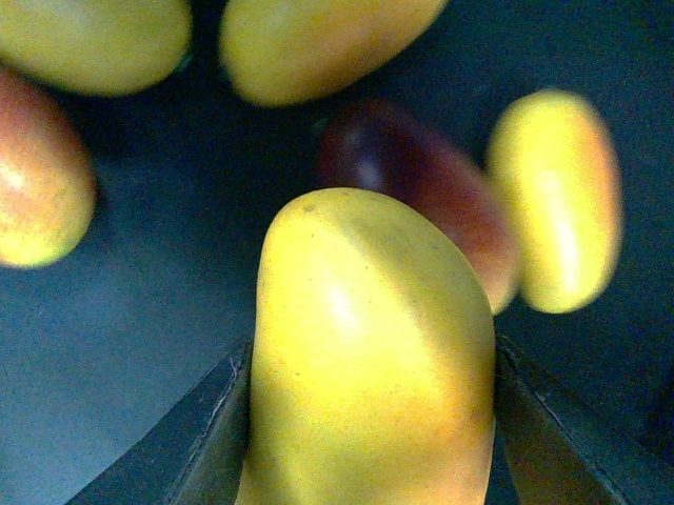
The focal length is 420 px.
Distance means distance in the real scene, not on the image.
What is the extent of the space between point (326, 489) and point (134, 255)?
0.468ft

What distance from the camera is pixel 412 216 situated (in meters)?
0.092

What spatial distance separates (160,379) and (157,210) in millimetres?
74

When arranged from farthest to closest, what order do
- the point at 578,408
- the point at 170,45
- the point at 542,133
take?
the point at 542,133 → the point at 170,45 → the point at 578,408

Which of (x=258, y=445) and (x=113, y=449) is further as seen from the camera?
(x=113, y=449)

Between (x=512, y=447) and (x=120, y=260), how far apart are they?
0.163 metres

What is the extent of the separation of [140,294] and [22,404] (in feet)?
0.193

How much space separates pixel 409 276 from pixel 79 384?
0.516ft

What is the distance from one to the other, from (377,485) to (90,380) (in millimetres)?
146

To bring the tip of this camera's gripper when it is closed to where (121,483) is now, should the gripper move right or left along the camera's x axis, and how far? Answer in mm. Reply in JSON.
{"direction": "left", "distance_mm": 38}

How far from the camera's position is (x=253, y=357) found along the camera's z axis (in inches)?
3.51

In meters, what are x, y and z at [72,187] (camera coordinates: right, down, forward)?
(-0.087, -0.023, 0.136)

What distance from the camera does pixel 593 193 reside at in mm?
210

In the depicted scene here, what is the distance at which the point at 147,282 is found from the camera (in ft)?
0.599

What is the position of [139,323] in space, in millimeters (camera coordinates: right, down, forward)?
(-86, 29, 181)

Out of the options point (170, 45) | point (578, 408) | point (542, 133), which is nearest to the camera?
point (578, 408)

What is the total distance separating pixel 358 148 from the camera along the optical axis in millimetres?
174

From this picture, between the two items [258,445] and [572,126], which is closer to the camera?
[258,445]

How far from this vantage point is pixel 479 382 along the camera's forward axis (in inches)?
3.31

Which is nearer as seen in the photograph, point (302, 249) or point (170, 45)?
point (302, 249)

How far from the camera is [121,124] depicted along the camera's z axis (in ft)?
0.589

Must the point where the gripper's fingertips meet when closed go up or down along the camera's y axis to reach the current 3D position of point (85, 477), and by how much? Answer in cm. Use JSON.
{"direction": "down", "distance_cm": 6.7}

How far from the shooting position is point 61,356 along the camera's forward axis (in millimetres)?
168

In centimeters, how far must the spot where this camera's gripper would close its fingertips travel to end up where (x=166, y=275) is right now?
12.1

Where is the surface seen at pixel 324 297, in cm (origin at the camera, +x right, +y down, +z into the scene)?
(-0.2, 0.7, 7.8)

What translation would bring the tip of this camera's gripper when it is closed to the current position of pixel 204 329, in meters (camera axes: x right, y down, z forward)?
(-0.069, 0.011, 0.092)

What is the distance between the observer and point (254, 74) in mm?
166
